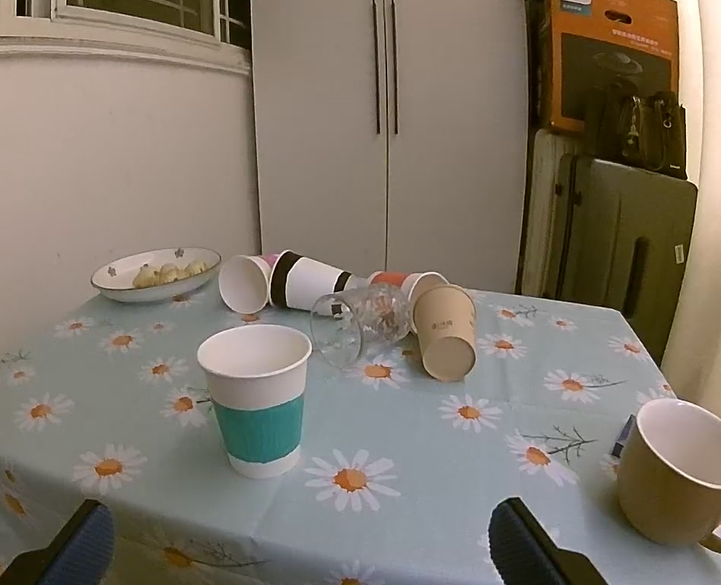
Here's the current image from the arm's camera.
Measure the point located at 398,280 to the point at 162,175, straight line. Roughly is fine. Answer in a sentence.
The point at 162,175 lies at a distance from the point located at 398,280 of about 1.0m.
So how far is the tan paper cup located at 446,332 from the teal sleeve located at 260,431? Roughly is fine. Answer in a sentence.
As the crow flies, the tan paper cup located at 446,332 to the teal sleeve located at 260,431 is 0.2m.
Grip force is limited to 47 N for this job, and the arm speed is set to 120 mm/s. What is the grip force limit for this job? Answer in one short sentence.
The grip force limit is 47 N.
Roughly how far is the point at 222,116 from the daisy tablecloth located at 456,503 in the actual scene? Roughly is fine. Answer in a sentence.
The straight-line distance between the point at 222,116 and the daisy tablecloth located at 456,503 is 1.6m.
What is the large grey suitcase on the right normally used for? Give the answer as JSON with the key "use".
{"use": "carrying clothes and belongings when travelling"}
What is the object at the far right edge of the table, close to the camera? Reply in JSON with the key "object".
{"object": "brown mug with a white inside"}
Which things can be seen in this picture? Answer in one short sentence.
There are several paper cups, a clear glass, a mug and a dish of food on a flowered tablecloth, with a cabinet, a suitcase, a black bag and an orange box behind.
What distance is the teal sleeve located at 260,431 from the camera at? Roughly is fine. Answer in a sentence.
As far as I can tell, the teal sleeve located at 260,431 is 0.3m from the camera.
